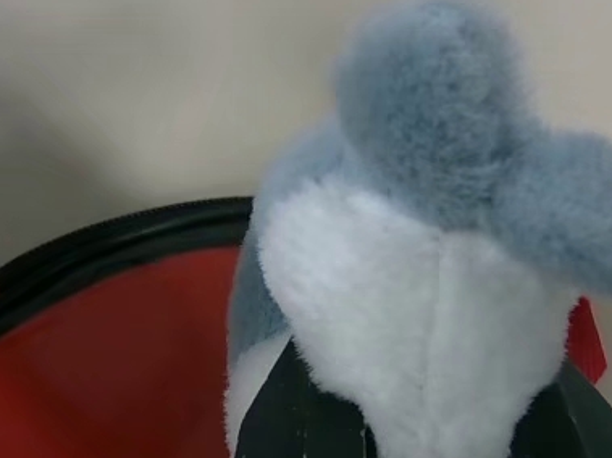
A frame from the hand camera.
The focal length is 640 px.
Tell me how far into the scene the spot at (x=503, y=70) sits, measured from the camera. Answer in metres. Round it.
~0.06 metres.
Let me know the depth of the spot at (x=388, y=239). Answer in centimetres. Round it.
~6 centimetres.
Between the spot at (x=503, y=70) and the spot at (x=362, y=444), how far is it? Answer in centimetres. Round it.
~4 centimetres.
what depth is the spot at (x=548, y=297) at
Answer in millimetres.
~60 millimetres.
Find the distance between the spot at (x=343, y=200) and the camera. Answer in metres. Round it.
~0.06 metres.
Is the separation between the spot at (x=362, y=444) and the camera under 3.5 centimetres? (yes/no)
No.
